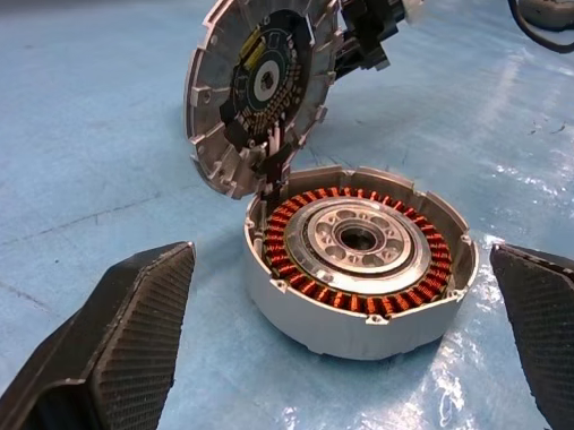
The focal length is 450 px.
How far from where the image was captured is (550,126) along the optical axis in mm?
370

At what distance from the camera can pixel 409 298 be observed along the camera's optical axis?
0.16 meters

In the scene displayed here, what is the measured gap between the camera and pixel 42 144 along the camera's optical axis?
0.878 feet

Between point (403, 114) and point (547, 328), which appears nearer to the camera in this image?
point (547, 328)

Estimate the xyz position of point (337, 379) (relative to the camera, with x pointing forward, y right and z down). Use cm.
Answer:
(16.0, 1.8, 6.0)

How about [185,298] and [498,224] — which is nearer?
[185,298]

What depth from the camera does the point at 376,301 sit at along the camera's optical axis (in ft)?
0.52

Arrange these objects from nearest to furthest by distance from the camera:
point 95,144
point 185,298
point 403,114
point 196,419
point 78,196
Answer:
point 185,298 → point 196,419 → point 78,196 → point 95,144 → point 403,114

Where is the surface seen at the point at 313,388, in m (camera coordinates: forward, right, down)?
(0.157, 0.009, 0.061)

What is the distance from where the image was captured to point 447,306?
0.15 meters

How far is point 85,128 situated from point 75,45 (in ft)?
0.56

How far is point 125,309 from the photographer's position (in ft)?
0.23

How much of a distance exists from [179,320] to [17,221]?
0.507 ft

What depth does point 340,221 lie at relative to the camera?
18.8cm

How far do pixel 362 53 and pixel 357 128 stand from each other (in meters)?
0.07

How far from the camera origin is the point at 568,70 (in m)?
0.50

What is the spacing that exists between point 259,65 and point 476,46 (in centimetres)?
48.0

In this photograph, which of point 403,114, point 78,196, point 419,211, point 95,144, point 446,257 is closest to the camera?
point 446,257

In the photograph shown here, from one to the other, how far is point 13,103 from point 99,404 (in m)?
0.31

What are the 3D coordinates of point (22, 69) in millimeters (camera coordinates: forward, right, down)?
(356, -208, -115)

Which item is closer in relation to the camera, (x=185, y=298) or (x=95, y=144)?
(x=185, y=298)

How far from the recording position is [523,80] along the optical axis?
458mm
